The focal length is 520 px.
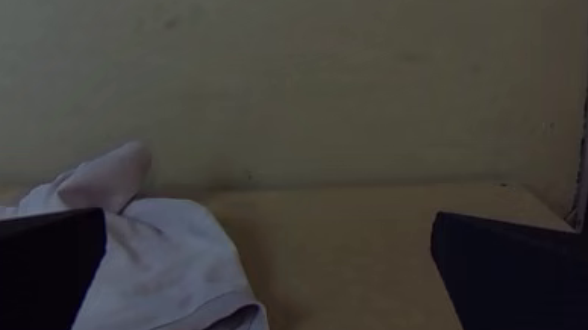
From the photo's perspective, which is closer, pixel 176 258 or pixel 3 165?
pixel 176 258

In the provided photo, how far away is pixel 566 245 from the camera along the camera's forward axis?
0.228 feet

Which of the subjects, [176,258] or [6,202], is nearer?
[176,258]

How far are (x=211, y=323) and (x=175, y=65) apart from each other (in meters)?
0.324

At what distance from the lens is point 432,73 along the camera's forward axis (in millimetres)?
555

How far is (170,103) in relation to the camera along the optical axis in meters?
0.562

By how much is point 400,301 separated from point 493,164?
29.7 centimetres

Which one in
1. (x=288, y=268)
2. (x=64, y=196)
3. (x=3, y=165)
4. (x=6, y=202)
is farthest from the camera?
(x=3, y=165)

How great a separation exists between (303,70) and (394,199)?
0.167 meters

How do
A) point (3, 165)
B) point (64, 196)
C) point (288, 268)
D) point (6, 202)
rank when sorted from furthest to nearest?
point (3, 165)
point (6, 202)
point (64, 196)
point (288, 268)

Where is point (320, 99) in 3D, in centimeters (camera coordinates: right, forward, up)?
(2.9, 56.2, 7.1)

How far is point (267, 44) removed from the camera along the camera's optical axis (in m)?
0.544

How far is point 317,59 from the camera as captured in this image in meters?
0.549

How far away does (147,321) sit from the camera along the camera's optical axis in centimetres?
32.2

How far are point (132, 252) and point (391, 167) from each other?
0.997 ft

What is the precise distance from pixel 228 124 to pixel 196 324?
0.297m

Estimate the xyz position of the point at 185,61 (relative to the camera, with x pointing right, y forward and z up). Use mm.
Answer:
(-117, 548, 111)

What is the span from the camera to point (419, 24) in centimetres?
54.0

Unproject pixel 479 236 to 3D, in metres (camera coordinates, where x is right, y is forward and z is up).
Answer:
(0.034, 0.091, -0.014)

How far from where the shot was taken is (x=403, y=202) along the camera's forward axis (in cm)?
52.5

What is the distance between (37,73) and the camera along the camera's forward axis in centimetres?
55.1

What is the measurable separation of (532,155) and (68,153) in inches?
21.81

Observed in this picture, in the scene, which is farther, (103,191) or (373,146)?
(373,146)
